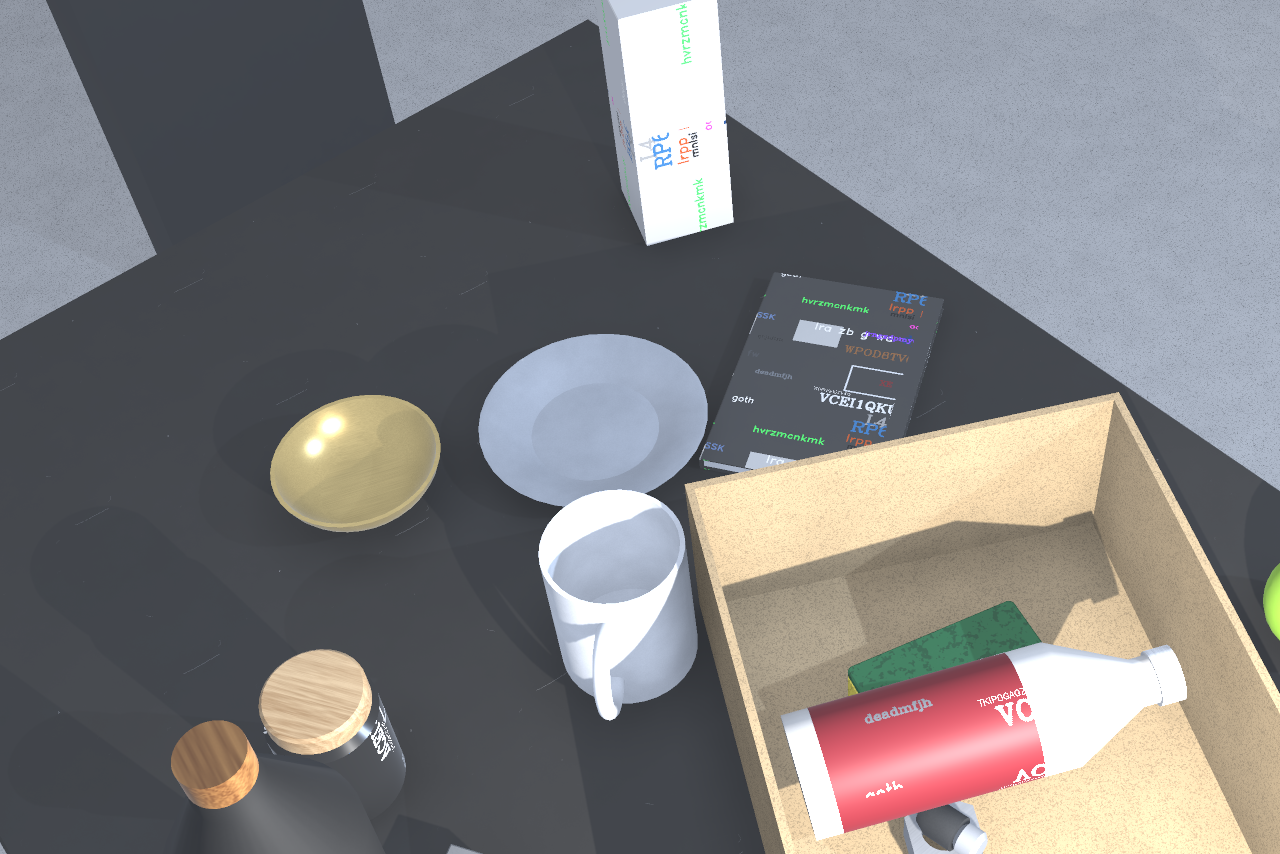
[request] how far away is the plate at (592,418) from the camera in this shot
Give it in centimetres. Return JSON.
[reply] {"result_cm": 113.9}
[request] What distance is the spot at pixel (1107,15) from the camera at, in centimetres? Return JSON.
[reply] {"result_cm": 292.8}
[request] Quick one: depth of the bottle at (968,730), in centimetres? Return JSON.
[reply] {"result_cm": 83.8}
[request] For my depth test, please say which of the bowl at (356,463) and the jar at (334,723) is the farther object. Return JSON.
[reply] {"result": "bowl"}
[request] Estimate how far from the lens the spot at pixel (332,707) is. Give it in centimetres. Return JSON.
[reply] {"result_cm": 89.3}
[request] distance from camera to the spot at pixel (681,360), in centimetres? Return JSON.
[reply] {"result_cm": 114.7}
[request] The spot at pixel (491,426) is less than 70 centimetres from camera, true? Return JSON.
[reply] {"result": false}
